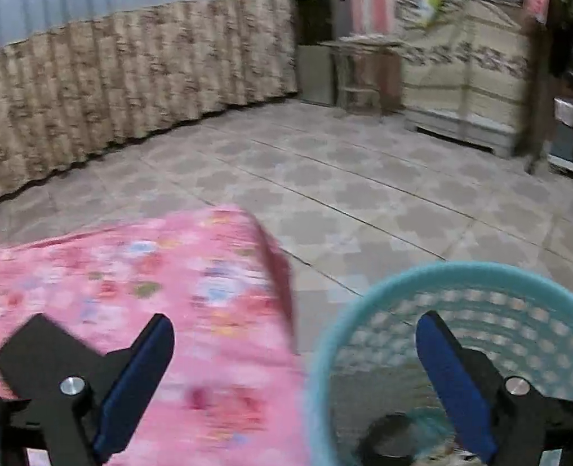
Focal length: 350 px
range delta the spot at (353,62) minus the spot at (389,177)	2.7 feet
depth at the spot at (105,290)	1.0 feet
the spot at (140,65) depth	6.6 feet
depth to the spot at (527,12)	3.6 feet
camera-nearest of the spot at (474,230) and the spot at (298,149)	the spot at (474,230)
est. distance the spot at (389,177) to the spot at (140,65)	5.9 feet
